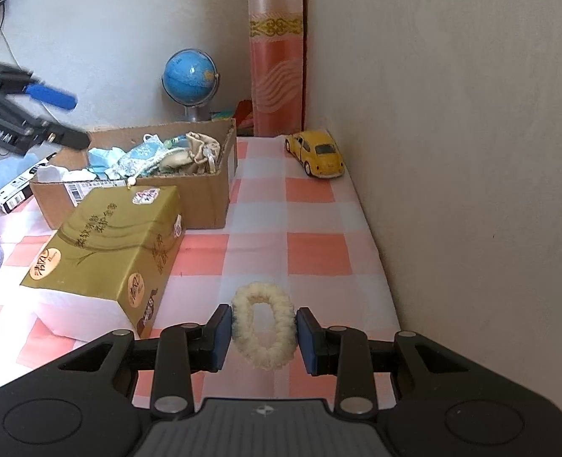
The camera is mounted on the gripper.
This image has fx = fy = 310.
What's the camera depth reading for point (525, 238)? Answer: I'd say 0.104 m.
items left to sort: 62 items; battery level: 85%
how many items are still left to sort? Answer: there are 62 items left to sort.
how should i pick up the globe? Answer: grip it gently and keep it upright so it doesn't tip over.
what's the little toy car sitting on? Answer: the checked tablecloth
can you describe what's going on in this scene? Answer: a black gripper is reaching over a table, with a cream wavy ring between its fingers. further back there's a globe, a toy car, an open box of crumpled things and a patterned chest-like box. part of another gripper shows at the top left.
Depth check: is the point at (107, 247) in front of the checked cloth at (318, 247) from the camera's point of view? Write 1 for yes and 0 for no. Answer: 1
